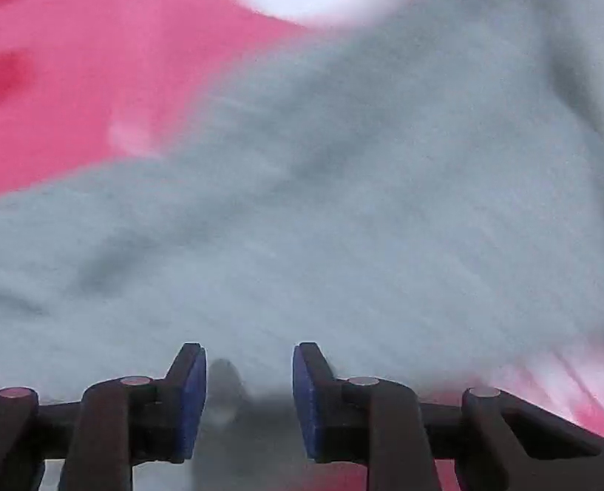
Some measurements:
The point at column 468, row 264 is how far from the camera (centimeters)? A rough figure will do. Approx. 23 centimeters.
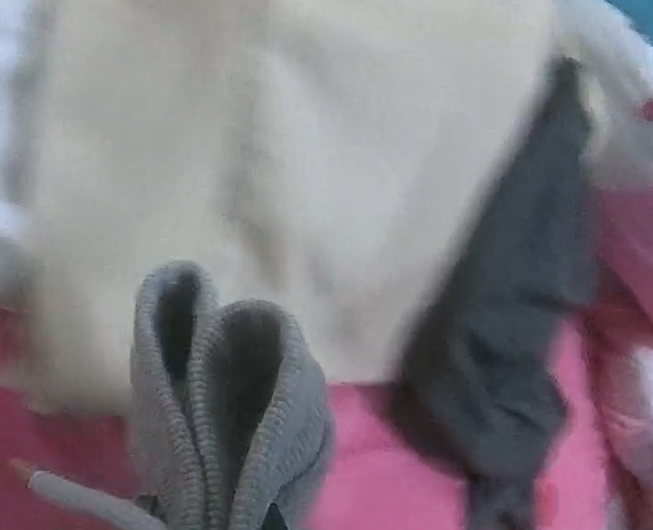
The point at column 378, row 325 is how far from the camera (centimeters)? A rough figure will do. Approx. 37 centimeters.
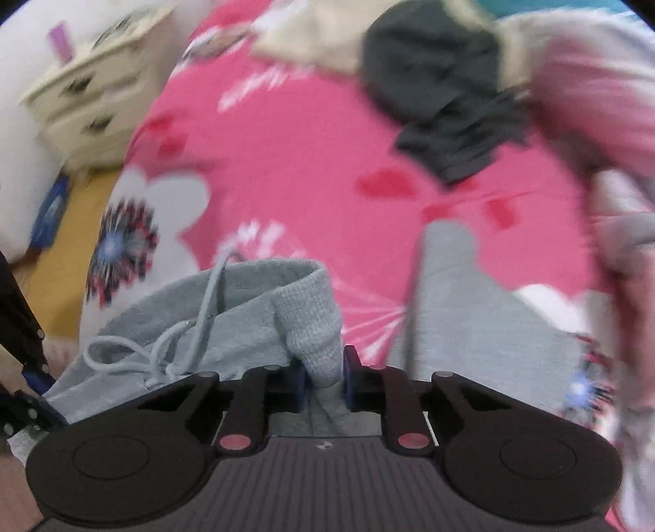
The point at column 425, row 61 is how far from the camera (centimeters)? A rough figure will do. Approx. 33 centimeters.
